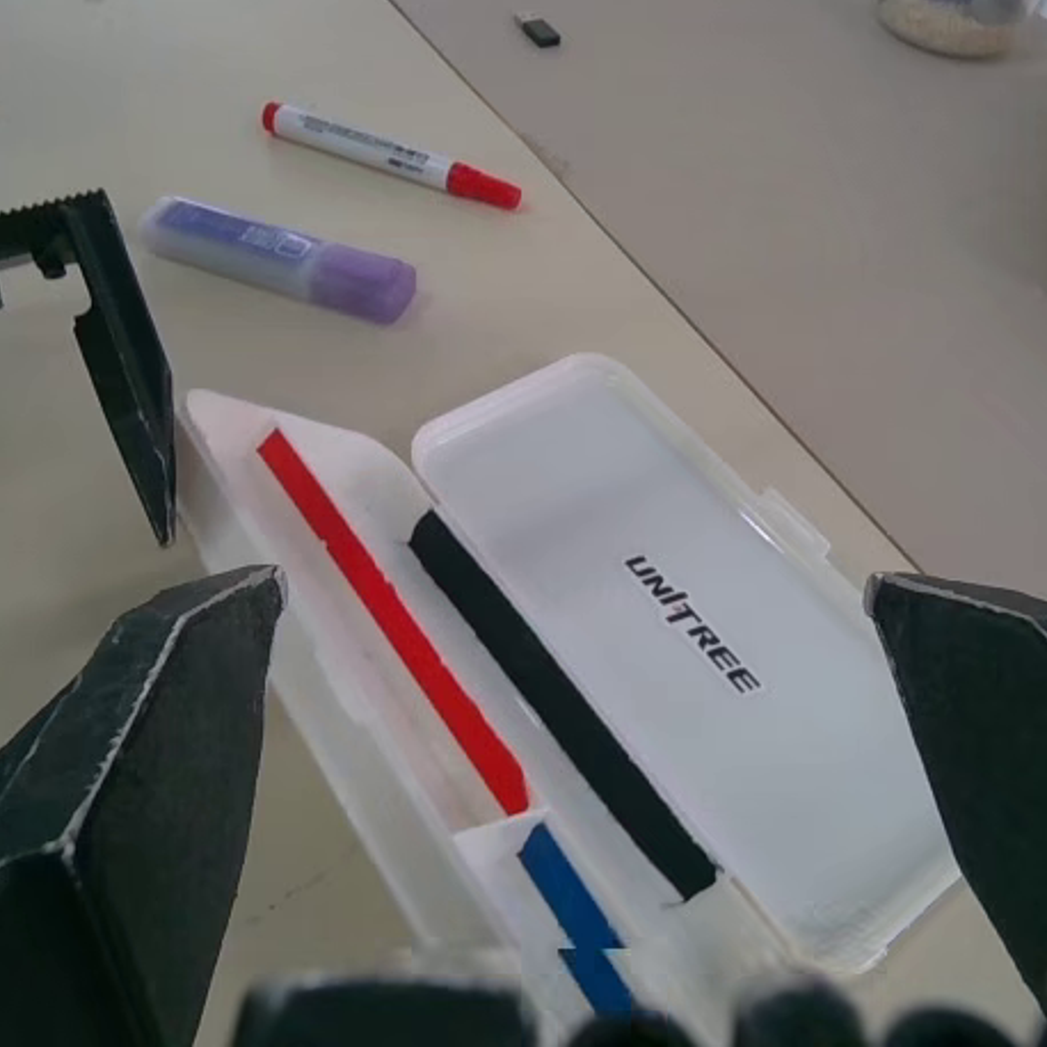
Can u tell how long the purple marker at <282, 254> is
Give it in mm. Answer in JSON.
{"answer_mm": 109}

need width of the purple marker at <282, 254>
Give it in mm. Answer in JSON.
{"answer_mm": 24}

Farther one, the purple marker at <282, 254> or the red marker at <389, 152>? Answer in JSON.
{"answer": "red marker"}

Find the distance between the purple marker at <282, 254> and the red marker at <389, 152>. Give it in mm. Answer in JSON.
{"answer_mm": 91}

